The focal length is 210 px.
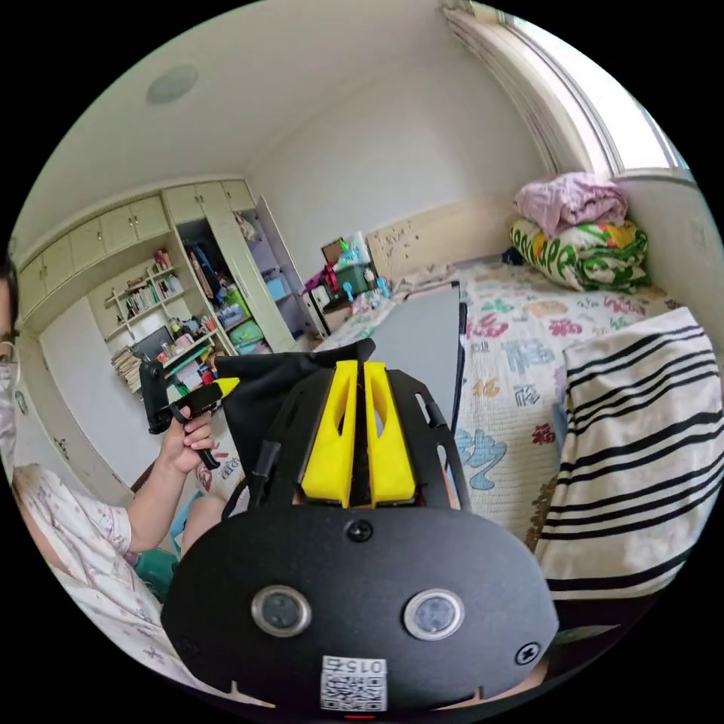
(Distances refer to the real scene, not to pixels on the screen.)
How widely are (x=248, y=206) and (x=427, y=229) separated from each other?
394.8 cm

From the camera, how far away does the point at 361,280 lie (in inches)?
136.19

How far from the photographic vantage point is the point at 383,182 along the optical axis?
2690 millimetres

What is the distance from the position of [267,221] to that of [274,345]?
282.3 cm

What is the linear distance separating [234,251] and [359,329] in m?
3.514

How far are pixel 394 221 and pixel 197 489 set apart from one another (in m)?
4.037

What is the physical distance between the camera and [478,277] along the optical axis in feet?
6.897

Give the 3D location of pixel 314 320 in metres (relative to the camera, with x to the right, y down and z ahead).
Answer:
(-0.946, -0.929, 4.068)

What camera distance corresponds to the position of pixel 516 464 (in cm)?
48.2

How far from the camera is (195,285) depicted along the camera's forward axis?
9.960 ft

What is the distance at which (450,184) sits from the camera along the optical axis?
231.8 cm

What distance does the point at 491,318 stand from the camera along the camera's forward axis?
122.9 cm

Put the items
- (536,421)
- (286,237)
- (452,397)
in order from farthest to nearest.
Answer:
1. (286,237)
2. (452,397)
3. (536,421)

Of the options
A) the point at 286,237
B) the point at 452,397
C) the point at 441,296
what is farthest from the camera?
the point at 286,237

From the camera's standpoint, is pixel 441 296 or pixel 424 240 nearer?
pixel 441 296

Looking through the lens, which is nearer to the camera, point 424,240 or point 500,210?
point 500,210

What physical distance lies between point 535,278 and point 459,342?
4.626ft

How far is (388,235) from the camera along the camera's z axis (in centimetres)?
316.9

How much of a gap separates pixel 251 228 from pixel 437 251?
156.56 inches

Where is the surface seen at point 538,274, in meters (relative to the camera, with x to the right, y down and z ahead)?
(1.785, -0.942, 1.616)

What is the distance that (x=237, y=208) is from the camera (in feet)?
11.173

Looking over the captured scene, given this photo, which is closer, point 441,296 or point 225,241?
point 441,296

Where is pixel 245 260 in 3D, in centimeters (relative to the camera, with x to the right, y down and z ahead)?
(-243.8, -221.4, 371.9)
